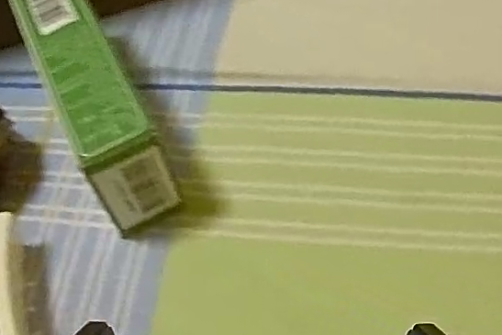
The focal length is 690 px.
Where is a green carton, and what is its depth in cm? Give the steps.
Location: (90, 90)
Endpoints: (58, 114), (128, 78)
Size in pixels = √((128 − 58)² + (114 − 78)²) = 79 px
Actual size ≈ 3.0 cm
Depth = focal length × actual size ÷ size in pixels = 690 × 3.0 ÷ 79 = 26.2 cm
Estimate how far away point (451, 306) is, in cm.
24.4
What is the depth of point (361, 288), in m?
0.254
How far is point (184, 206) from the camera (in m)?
0.284
